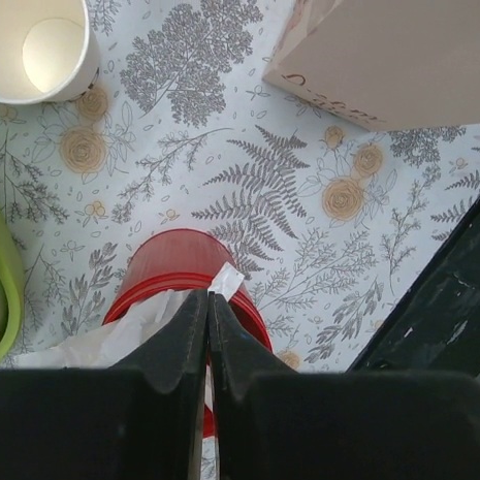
how far do I still have to push forward to be even with the lidless white cup
Tell me briefly.
The lidless white cup is 23.7 centimetres ahead.
how far do I still have to push forward to be even with the paper bag @ (392, 64)
Tell me briefly.
The paper bag @ (392, 64) is 12.3 centimetres ahead.
Tell me which way, left or right, the TCP should go for the paper bag @ (392, 64). Tell me briefly.
From what I can see, right.
What lateral offset separates the lidless white cup from the gripper's fingertips? Tell me briefly.
Best guess: 15.1 centimetres left.
